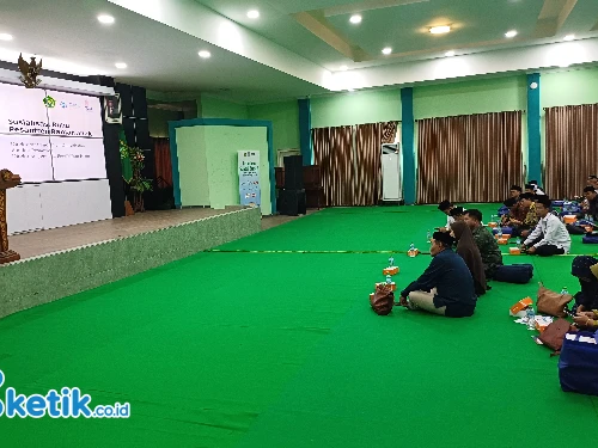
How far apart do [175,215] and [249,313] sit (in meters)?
5.66

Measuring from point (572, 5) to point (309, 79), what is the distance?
5609mm

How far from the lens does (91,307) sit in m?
5.20

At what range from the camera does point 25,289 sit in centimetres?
523

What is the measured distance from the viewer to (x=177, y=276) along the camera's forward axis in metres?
6.59

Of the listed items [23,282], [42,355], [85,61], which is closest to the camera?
[42,355]

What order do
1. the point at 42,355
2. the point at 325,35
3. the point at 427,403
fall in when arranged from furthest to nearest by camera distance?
the point at 325,35
the point at 42,355
the point at 427,403

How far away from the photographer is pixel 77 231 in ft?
26.3

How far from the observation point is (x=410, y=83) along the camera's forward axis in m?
13.3

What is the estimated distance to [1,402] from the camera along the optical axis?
306cm

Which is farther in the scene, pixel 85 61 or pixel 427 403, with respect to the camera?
pixel 85 61

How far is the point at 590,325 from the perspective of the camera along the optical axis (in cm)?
344

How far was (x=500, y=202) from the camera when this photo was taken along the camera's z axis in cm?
1378

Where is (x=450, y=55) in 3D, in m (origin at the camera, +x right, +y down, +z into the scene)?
(3.80, -4.24, 12.54)

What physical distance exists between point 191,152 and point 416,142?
6621mm

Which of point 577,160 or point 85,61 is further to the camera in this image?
point 577,160

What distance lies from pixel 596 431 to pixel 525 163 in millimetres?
12158

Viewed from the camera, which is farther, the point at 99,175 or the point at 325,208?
the point at 325,208

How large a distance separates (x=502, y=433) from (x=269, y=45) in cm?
897

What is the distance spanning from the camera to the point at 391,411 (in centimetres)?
272

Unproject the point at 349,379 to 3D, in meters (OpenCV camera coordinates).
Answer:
(0.32, 0.99, 3.16)

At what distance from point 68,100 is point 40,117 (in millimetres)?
832

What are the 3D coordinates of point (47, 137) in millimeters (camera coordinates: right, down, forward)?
(-4515, -1545, 8686)
